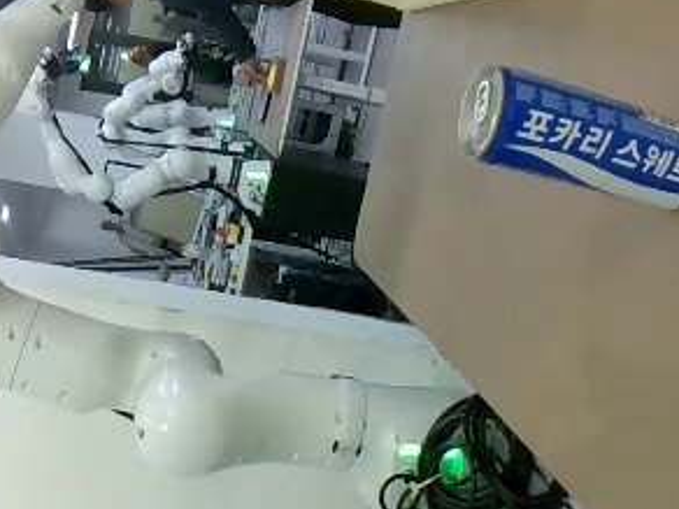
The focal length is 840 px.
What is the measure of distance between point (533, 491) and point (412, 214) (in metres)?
0.326

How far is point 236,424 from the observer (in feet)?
2.961

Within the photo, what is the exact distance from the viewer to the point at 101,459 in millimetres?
1826

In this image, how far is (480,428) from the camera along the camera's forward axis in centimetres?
90.7

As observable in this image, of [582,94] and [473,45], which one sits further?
[473,45]

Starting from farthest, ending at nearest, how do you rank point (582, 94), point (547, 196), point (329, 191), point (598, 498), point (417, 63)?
point (329, 191)
point (417, 63)
point (547, 196)
point (598, 498)
point (582, 94)

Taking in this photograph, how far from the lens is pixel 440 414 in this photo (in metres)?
0.957

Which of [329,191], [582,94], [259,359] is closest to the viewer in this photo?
[582,94]

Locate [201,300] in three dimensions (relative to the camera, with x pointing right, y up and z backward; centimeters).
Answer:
(-31.2, -10.3, -187.8)

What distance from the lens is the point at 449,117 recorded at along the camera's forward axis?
2.824 ft

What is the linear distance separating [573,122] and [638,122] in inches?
1.70

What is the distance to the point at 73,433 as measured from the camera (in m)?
1.802

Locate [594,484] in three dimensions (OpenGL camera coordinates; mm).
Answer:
(160, -140, -493)

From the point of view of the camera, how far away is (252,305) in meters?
1.953

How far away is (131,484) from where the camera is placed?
1851mm

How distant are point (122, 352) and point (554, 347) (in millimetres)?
535

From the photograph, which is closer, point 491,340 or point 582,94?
point 582,94

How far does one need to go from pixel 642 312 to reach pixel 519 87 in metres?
0.161

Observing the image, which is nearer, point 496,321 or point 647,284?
point 647,284

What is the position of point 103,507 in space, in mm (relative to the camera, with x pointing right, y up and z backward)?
(-553, -589, -1849)

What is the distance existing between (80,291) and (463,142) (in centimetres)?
144.8

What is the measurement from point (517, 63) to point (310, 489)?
1433mm

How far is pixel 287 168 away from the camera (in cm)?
267.4
